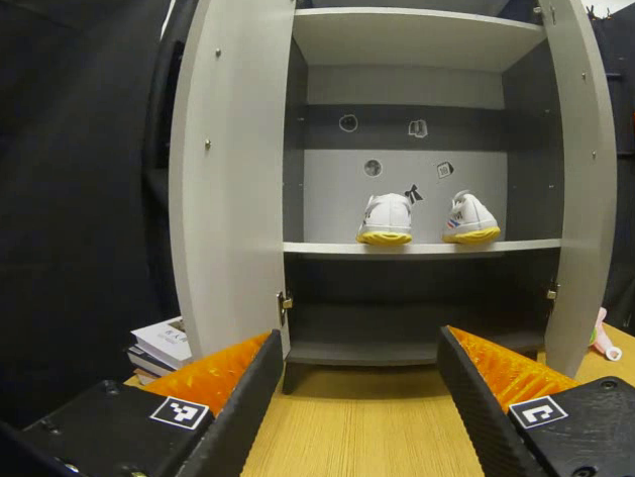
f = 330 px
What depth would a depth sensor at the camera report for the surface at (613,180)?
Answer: 25.6 centimetres
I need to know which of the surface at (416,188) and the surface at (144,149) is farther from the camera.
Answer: the surface at (144,149)
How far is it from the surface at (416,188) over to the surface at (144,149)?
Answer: 81.8 centimetres
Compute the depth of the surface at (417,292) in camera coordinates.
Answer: 64.4 centimetres
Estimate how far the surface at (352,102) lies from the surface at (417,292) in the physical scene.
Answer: 48.7 centimetres
